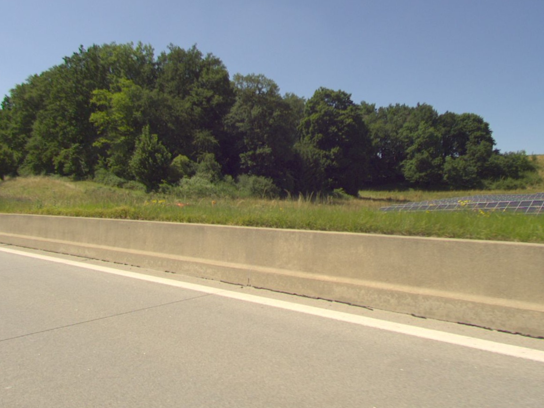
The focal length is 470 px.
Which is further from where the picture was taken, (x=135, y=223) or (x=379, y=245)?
(x=135, y=223)

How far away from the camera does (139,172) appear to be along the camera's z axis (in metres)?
76.6

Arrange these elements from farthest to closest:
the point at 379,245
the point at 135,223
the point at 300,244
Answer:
the point at 135,223 → the point at 300,244 → the point at 379,245

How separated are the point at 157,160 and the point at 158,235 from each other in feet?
233

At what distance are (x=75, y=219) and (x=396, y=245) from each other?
870 centimetres

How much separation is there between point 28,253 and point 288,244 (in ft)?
26.3

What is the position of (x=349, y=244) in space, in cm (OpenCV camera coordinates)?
(107, 53, 644)

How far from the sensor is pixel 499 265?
513cm

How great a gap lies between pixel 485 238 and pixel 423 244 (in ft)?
2.35

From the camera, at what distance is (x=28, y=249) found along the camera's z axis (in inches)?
514

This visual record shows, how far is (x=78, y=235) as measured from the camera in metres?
11.6

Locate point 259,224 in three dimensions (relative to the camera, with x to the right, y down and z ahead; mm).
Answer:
(-213, 329, 7912)

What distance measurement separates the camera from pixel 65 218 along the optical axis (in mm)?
12108

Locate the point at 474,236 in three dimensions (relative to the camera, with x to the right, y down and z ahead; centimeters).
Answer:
(242, 37, 561)

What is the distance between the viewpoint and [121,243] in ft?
33.8

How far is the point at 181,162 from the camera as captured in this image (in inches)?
3118

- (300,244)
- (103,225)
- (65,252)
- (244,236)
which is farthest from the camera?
(65,252)

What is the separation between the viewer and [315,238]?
6.81m

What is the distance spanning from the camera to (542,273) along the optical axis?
486 centimetres

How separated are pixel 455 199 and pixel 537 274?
8.15 feet

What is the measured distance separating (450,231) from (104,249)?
7677mm

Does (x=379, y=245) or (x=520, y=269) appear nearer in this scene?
(x=520, y=269)

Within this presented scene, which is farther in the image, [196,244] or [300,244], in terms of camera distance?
[196,244]
